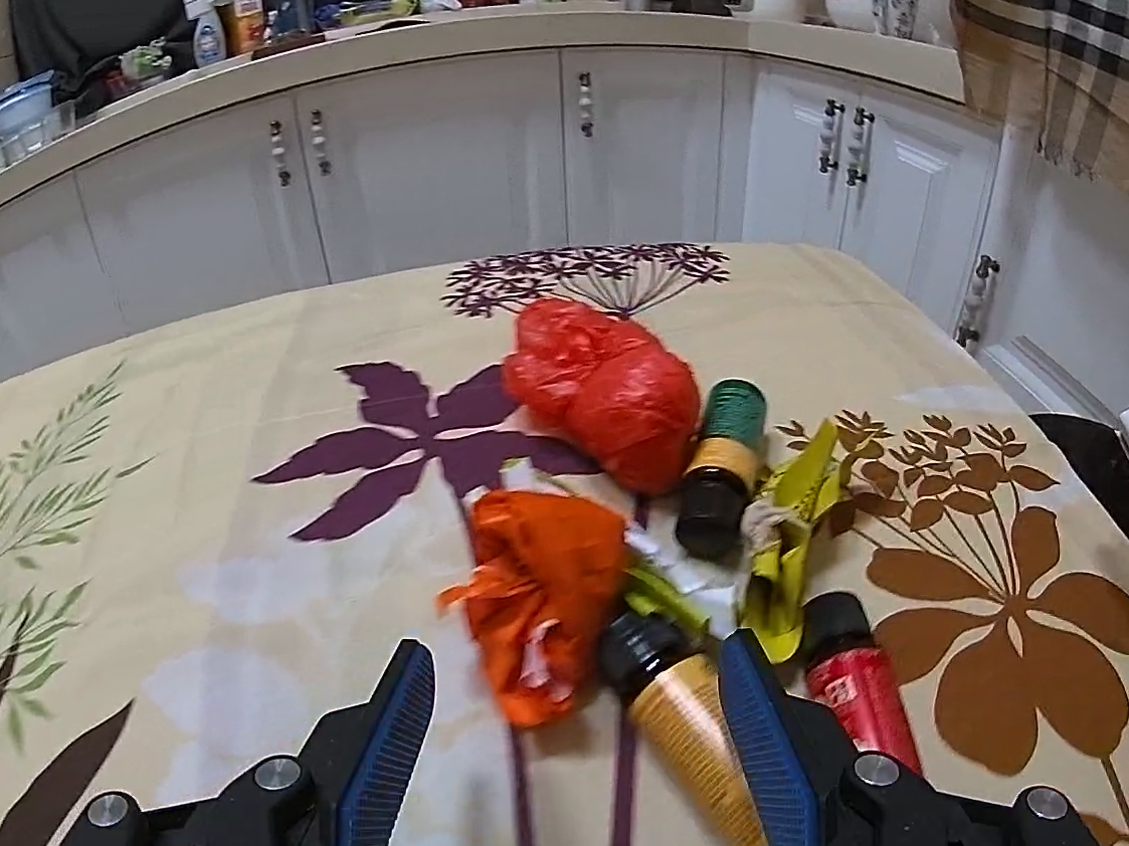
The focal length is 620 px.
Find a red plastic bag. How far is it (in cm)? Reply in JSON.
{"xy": [591, 374], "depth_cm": 20.8}
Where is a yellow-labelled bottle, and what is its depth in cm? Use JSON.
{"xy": [652, 664], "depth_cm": 14.6}
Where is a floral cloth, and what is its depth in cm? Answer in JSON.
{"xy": [166, 546], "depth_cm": 20.3}
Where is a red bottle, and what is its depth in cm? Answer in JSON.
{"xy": [848, 668], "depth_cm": 13.9}
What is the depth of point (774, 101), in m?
0.873
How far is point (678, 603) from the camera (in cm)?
15.4
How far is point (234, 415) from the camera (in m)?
0.264
